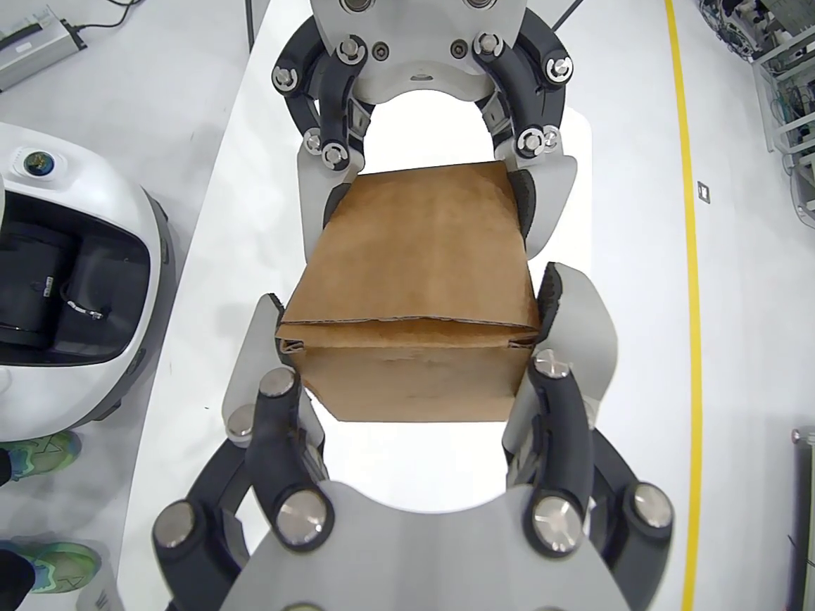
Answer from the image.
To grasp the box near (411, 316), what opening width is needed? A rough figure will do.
75 millimeters.
